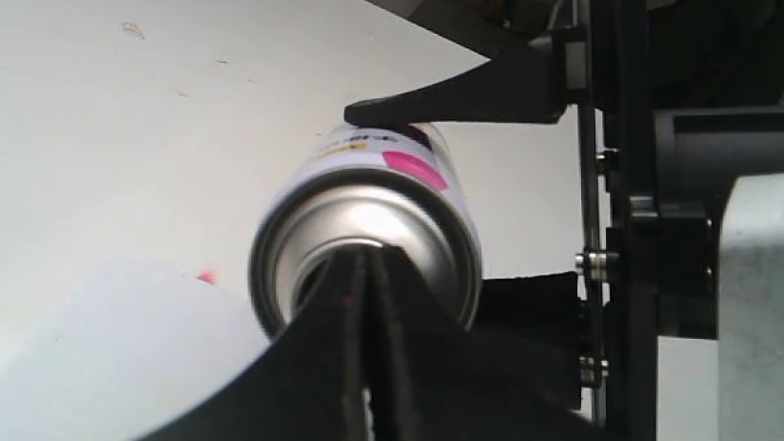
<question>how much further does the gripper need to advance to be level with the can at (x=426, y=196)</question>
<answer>~28 mm</answer>
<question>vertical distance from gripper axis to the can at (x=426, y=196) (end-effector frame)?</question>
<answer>12 mm up</answer>
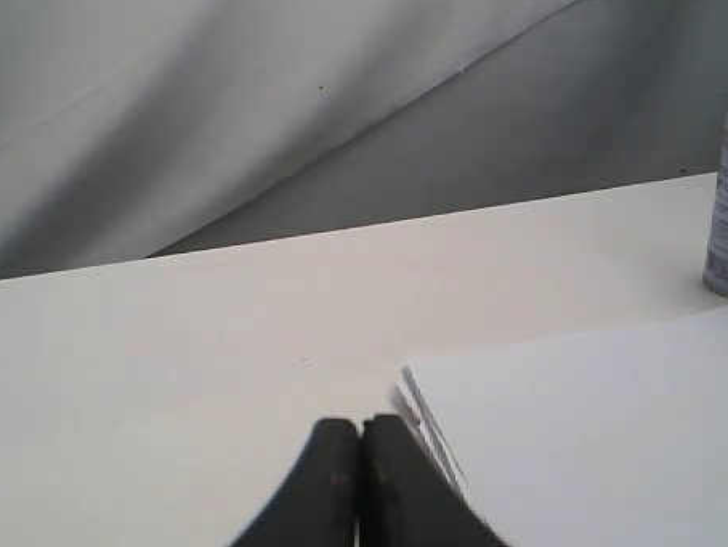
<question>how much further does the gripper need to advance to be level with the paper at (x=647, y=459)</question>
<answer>~257 mm</answer>
